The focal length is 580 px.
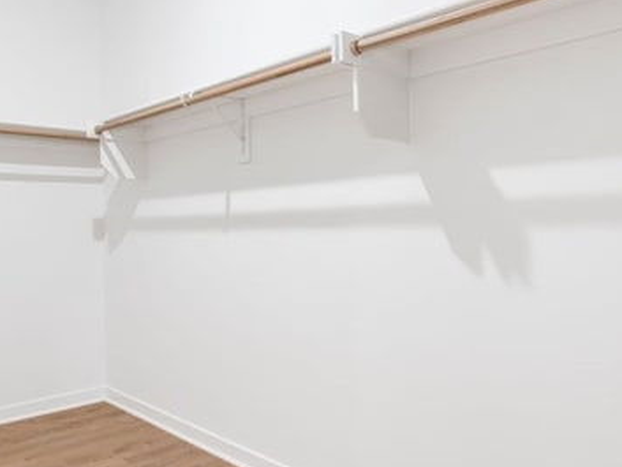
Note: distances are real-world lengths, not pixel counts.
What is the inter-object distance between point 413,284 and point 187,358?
1366 mm

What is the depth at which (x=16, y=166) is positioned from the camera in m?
3.04

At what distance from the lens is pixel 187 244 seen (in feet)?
9.01

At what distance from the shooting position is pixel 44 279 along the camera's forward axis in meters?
3.15

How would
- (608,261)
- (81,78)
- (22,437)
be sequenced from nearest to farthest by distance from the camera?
(608,261) → (22,437) → (81,78)

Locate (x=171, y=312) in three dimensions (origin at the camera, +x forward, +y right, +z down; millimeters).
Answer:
(2854, -699, 393)

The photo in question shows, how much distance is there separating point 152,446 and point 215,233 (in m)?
1.03

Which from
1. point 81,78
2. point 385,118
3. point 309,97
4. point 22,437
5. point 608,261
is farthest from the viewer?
point 81,78

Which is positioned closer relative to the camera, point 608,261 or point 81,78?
point 608,261

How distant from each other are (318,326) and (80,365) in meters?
1.83

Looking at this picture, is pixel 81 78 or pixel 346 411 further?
pixel 81 78

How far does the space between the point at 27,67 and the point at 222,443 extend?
7.36 ft

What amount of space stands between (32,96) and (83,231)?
81 centimetres

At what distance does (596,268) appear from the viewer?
1.46 m

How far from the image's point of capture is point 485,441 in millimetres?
1682

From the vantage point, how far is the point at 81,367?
3291 millimetres

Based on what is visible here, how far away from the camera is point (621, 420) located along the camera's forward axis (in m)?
1.43

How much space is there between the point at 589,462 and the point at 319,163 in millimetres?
1234

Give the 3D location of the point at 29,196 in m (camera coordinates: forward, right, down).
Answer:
(3.08, -1.55, -0.20)

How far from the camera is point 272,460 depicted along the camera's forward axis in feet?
7.60

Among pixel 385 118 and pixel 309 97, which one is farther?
pixel 309 97

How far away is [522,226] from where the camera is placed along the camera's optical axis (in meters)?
1.59

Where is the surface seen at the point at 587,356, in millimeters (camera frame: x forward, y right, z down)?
(1483, 681, 304)
